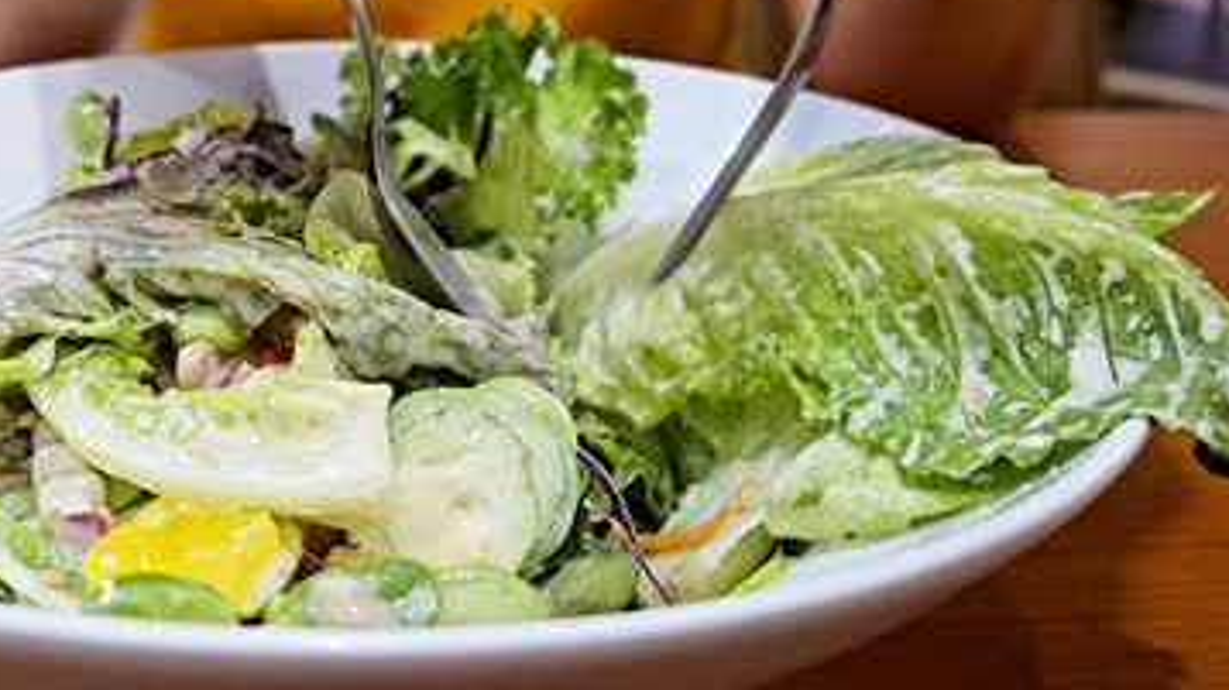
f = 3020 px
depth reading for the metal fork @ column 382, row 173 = 0.643 meters
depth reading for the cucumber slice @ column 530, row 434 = 0.540 meters
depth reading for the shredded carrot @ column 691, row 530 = 0.565 meters
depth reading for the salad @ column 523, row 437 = 0.539 meters
